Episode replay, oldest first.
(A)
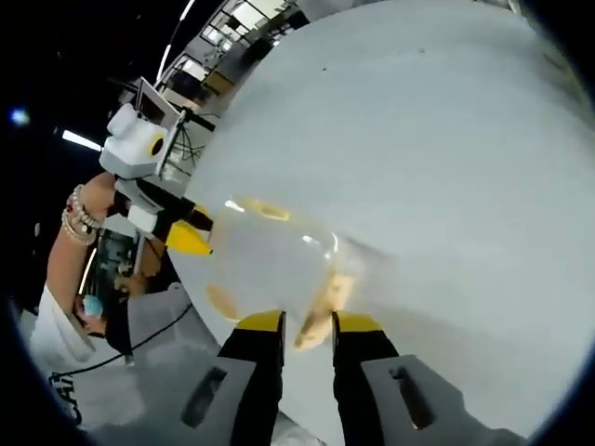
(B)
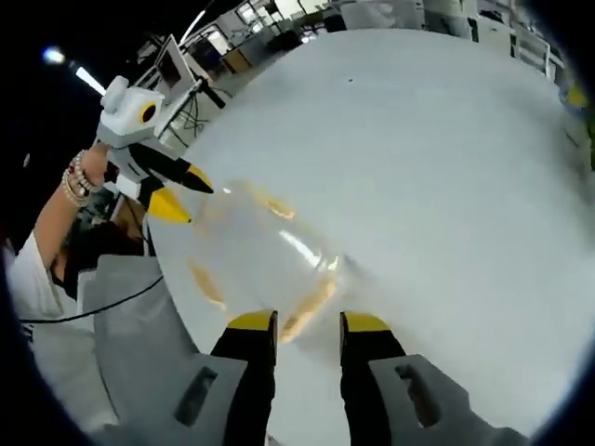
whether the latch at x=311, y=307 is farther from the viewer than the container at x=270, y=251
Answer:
no
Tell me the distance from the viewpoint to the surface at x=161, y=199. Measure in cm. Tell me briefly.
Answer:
About 16.3 centimeters.
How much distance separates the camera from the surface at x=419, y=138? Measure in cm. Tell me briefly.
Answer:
23.2 centimeters or so.
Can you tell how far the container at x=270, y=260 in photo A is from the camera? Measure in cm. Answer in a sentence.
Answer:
I'd estimate 26.6 centimeters.
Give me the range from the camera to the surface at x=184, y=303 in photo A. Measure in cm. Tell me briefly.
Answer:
Approximately 41.2 centimeters.
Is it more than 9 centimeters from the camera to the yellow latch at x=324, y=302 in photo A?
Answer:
yes
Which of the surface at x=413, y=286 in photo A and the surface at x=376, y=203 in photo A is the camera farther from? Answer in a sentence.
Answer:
The more distant is the surface at x=376, y=203 in photo A.
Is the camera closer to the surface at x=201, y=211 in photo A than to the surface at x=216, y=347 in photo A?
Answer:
yes
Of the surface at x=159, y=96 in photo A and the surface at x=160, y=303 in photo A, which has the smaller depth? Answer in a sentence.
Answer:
The surface at x=160, y=303 in photo A is nearer.
